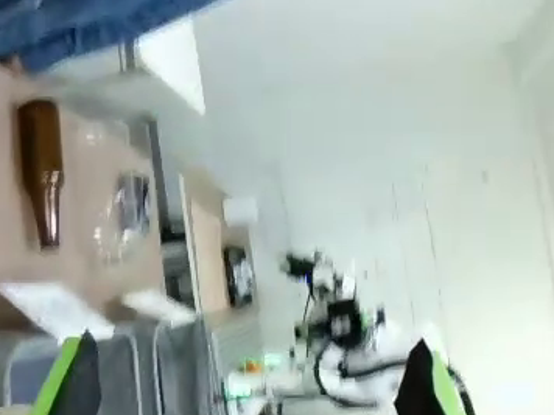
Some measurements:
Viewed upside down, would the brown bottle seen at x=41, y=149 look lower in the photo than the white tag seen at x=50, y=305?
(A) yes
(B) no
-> (A)
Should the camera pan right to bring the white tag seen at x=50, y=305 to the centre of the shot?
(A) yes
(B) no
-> (B)
